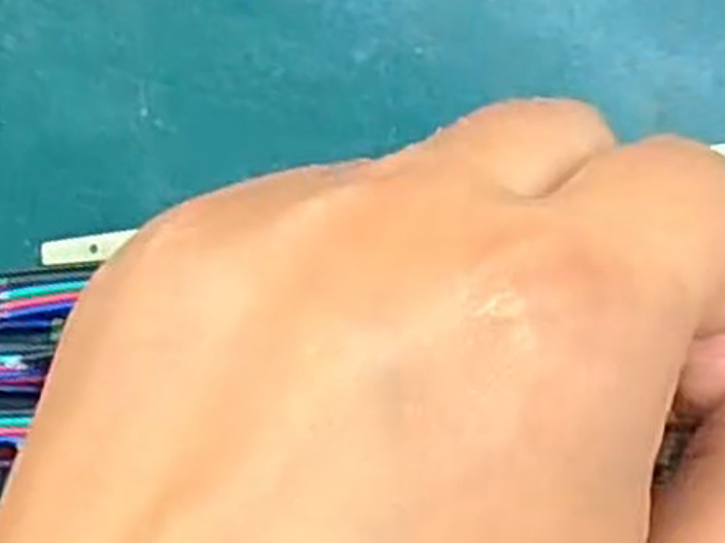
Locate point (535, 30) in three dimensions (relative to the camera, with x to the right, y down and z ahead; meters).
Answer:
(0.029, -0.041, 0.193)

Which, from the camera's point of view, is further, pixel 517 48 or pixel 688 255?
pixel 517 48

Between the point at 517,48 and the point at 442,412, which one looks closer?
the point at 442,412

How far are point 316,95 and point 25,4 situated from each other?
0.192ft

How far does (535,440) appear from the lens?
0.109 metres

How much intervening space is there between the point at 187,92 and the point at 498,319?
0.112 metres

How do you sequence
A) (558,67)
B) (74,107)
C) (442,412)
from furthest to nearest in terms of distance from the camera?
1. (74,107)
2. (558,67)
3. (442,412)

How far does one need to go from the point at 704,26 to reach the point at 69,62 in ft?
0.374

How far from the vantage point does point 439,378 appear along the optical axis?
4.38 inches

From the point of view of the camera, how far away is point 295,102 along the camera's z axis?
8.01 inches

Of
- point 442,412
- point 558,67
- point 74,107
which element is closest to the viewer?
point 442,412

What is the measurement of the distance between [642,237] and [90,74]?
12.5 centimetres

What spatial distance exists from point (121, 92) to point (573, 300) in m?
0.124

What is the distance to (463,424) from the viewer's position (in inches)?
4.31

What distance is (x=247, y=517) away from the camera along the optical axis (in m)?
0.114

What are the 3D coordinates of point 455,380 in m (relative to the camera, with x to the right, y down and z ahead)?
(0.009, 0.010, 0.111)

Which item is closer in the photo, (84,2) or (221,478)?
(221,478)

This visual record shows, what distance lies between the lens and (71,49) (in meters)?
0.213

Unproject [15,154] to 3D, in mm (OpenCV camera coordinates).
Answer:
(-64, -22, 216)

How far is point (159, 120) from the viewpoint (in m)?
0.209

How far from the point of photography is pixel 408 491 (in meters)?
0.109

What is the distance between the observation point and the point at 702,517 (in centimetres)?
13.7
